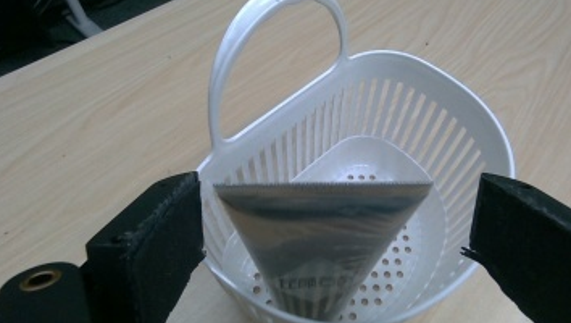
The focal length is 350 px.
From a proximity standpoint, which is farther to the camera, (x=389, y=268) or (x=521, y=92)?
(x=521, y=92)

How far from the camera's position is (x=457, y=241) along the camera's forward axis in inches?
7.44

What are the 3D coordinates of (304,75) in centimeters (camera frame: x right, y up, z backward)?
(1.9, 8.5, -34.6)

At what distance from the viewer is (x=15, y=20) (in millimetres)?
1248

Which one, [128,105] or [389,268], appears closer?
[389,268]

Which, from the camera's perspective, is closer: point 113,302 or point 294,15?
point 113,302

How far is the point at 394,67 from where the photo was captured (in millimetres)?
206

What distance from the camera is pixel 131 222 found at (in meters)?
0.071

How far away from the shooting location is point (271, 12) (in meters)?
0.135

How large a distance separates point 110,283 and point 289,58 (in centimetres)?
32.5

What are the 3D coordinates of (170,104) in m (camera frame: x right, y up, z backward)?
(-0.104, 0.052, -0.325)

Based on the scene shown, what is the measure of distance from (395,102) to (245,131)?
108mm

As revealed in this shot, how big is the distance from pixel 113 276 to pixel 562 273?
0.085 m

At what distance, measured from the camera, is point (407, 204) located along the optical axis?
9.4 centimetres

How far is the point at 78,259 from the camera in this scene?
0.789 ft

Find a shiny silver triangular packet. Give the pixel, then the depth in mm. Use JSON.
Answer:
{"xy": [325, 236], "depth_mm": 102}

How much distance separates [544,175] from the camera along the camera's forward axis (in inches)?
10.70

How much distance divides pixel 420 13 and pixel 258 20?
1.128ft
